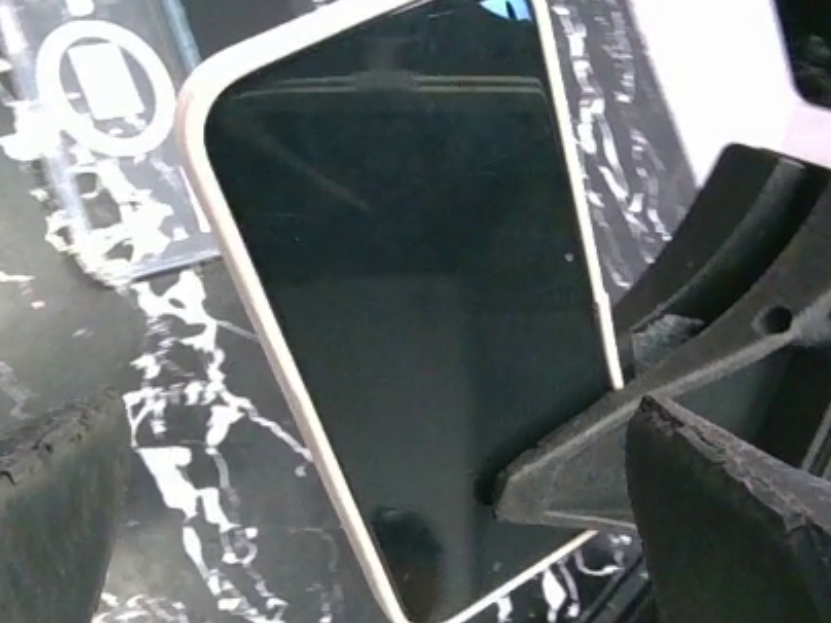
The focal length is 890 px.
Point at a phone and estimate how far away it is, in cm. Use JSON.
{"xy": [377, 144], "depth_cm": 16.3}
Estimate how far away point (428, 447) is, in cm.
19.5
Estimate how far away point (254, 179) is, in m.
0.15
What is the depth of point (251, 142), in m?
0.15
